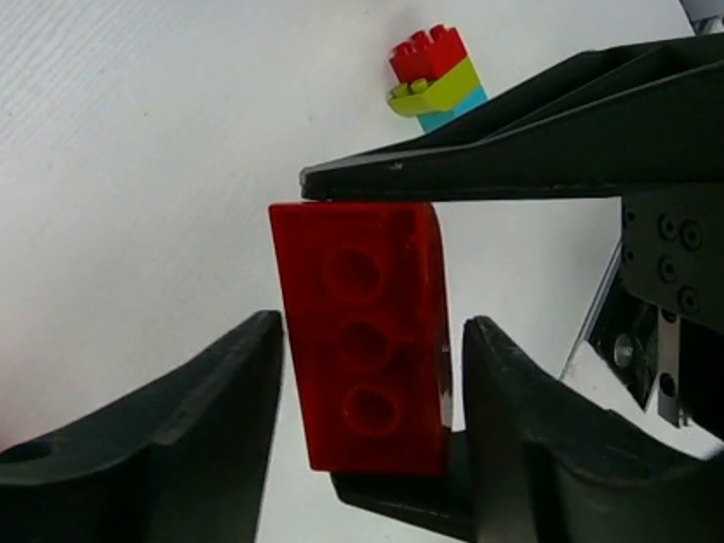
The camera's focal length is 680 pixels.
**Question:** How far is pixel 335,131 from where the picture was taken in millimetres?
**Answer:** about 379 millimeters

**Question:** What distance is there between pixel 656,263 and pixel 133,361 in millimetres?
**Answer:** about 237 millimeters

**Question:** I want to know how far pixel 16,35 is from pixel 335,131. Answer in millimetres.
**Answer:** about 162 millimeters

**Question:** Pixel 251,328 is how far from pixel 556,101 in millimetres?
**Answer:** about 82 millimeters

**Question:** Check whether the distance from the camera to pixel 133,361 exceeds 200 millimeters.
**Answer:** yes

